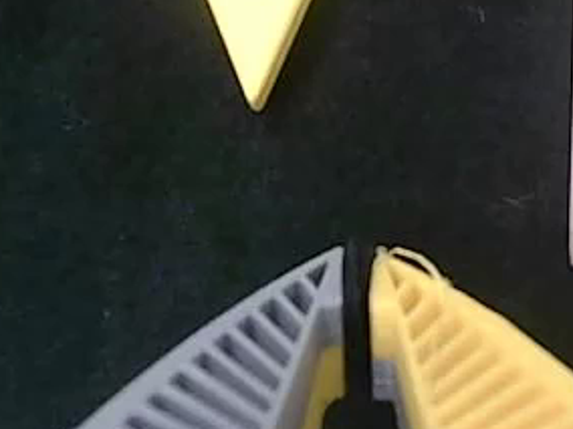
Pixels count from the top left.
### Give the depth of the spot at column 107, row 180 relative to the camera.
14.3 centimeters

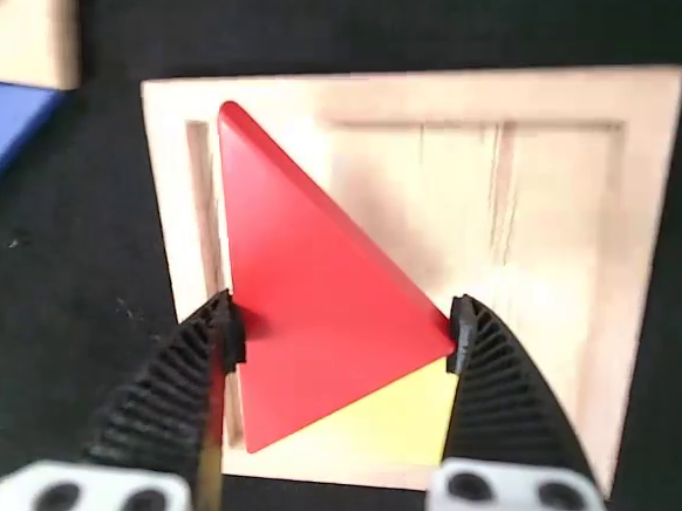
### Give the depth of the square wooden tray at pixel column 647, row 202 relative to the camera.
13.3 centimeters

